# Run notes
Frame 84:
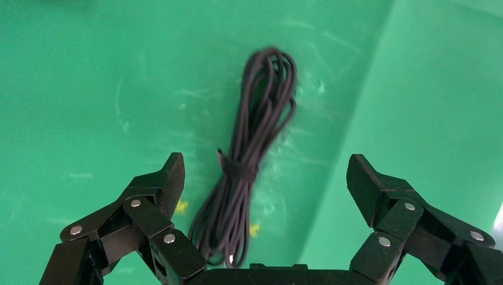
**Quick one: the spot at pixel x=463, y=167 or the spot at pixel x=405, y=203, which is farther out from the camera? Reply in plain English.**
The spot at pixel x=463, y=167 lies farther out.

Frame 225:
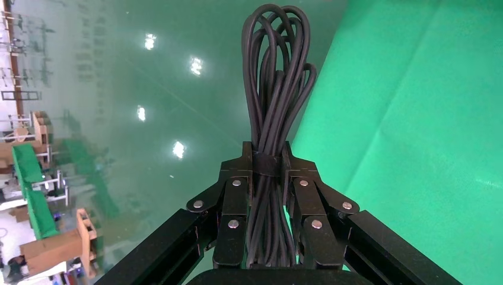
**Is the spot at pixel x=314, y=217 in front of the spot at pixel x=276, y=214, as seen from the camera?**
Yes.

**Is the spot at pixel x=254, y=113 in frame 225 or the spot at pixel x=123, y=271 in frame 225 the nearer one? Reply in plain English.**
Going with the spot at pixel x=123, y=271 in frame 225.

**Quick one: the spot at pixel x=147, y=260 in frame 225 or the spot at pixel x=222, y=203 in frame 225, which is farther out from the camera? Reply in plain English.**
the spot at pixel x=222, y=203 in frame 225

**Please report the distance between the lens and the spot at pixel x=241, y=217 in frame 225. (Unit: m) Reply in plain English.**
0.097 meters from the camera.

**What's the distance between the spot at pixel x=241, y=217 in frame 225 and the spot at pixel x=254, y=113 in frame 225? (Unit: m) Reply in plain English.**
Best guess: 0.073 meters.

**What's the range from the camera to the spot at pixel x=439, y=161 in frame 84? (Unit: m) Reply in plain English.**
Estimated at 0.214 meters.

